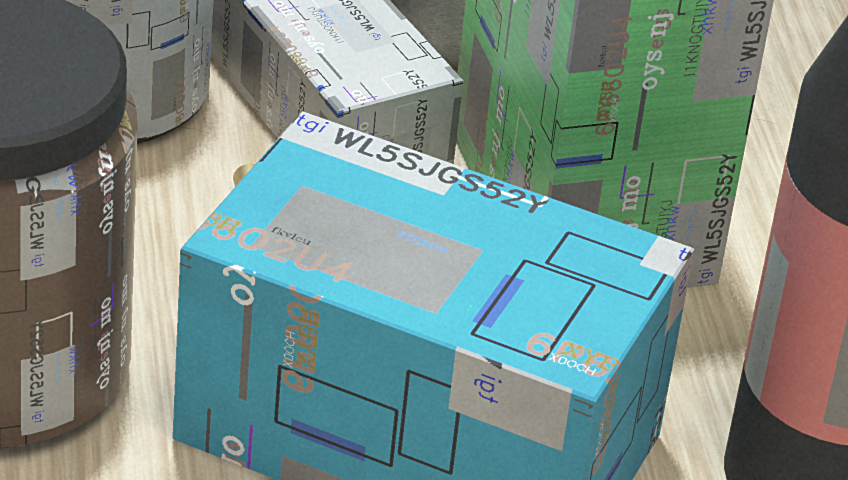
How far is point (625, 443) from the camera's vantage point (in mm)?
823

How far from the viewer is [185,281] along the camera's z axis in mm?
808

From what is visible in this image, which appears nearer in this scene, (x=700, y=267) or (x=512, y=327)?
(x=512, y=327)

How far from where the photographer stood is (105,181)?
79.2 cm

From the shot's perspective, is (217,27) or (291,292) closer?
(291,292)

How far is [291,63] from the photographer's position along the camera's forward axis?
0.941 metres

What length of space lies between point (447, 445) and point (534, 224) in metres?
0.071

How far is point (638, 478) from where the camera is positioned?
852 millimetres

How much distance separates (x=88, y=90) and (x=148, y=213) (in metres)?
0.147

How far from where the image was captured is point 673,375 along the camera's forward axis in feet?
2.921

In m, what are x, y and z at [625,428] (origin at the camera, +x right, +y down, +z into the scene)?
(0.057, 0.054, 0.815)

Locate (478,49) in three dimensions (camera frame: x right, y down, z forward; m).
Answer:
(0.018, -0.062, 0.937)

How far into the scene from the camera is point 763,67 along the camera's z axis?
102.5 cm

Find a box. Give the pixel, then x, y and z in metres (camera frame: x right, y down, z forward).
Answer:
(419, 322), at (-0.001, 0.023, 0.784)

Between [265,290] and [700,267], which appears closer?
[265,290]

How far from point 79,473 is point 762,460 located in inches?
7.83

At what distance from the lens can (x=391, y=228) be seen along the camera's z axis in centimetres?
81.5

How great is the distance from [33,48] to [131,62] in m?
0.132
